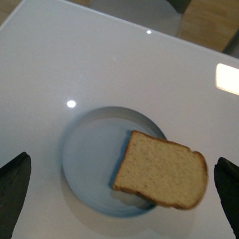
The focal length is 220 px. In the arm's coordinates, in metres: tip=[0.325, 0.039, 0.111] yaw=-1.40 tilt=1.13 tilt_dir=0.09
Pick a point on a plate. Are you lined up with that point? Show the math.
Plate: pixel (87, 163)
Going straight down, the gripper lands at: (68, 234)
Error right in the picture ≈ 0.023 m
Error up in the picture ≈ 0.114 m
Picture right, in the arm's axes = (cos(yaw), sin(yaw)) = (cos(-1.40), sin(-1.40)) = (0.170, -0.985)
Picture up, in the arm's axes = (-sin(yaw), cos(yaw)) = (0.985, 0.170)
Move = error right · picture right + error up · picture up = 0.023 · (0.170, -0.985) + 0.114 · (0.985, 0.170) = (0.116, -0.003) m
New position = tip + move = (0.325, 0.039) + (0.116, -0.003) = (0.441, 0.036) m
Length of the move = √(0.116² + (-0.003)²) = 0.116 m
Lined up (within 0.02 m)? 0.116 ≥ 0.02, so no
